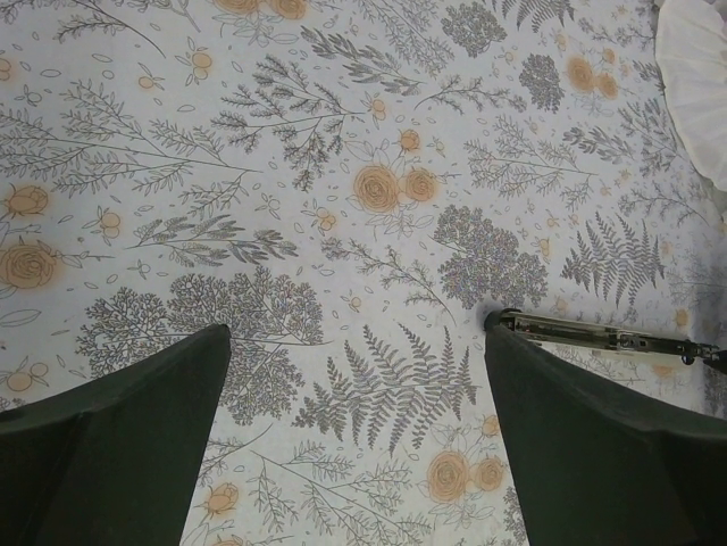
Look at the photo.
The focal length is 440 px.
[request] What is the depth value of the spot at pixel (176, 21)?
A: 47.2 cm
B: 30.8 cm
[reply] B: 30.8 cm
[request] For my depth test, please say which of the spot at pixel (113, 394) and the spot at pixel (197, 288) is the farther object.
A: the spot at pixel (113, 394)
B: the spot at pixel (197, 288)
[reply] B: the spot at pixel (197, 288)
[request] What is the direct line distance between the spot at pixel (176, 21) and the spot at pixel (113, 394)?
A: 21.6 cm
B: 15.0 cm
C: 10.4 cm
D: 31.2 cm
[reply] D: 31.2 cm
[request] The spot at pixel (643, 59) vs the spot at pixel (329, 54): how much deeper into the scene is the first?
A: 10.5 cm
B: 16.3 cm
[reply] B: 16.3 cm
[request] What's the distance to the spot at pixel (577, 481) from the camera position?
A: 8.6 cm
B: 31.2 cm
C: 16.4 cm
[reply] A: 8.6 cm
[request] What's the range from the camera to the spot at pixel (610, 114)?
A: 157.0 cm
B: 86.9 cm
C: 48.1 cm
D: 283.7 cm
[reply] C: 48.1 cm
